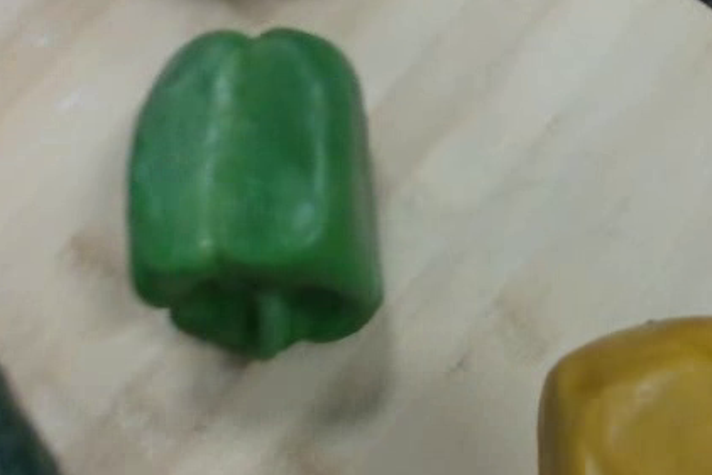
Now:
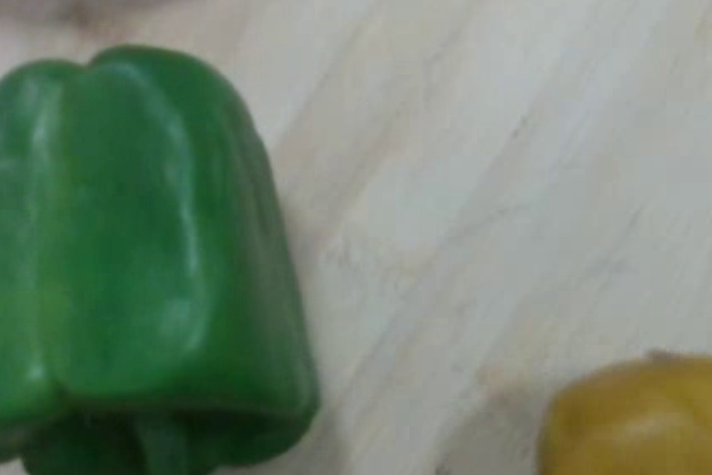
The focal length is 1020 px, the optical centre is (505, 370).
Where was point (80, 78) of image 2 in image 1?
[252, 47]
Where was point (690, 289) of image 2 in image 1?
[661, 256]
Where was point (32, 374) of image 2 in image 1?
[203, 243]
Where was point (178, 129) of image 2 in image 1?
[317, 90]
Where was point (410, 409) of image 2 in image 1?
[445, 318]
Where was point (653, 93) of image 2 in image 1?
[653, 110]
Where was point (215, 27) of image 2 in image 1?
[333, 19]
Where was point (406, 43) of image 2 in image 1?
[475, 49]
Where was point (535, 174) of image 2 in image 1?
[558, 158]
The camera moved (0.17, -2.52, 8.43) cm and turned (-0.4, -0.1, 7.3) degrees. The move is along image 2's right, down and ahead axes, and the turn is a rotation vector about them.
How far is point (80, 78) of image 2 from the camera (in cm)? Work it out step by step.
Same point in image 1: (252, 47)
Lens distortion: small
Without the rotation = (252, 47) rotated by (0.4, 0.1, -7.3) degrees = (214, 74)
Shift in x = 214 - 80 = 134 px
Pixels from centre = 214 - 505 = -291 px
Depth = (focal length · move right - pixels from centre · move ahead) / shift = (1020 · 0.17 - (-291) · 8.43) / 134 = (173.4 - (-2453.13)) / 134 = 2626.53 / 134 = 19.6 cm
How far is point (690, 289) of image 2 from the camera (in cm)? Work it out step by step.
Same point in image 1: (661, 256)
Lens distortion: small
Without the rotation = (661, 256) rotated by (0.4, 0.1, -7.3) degrees = (647, 230)
Shift in y = 230 - 289 = -59 px
Pixels from centre = 230 - 370 = -140 px
Depth = (focal length · move down - pixels from centre · move ahead) / shift = (1020 · (-2.52) - (-140) · 8.43) / (-59) = (-2570.4 - (-1180.2)) / (-59) = -1390.2 / (-59) = 23.6 cm
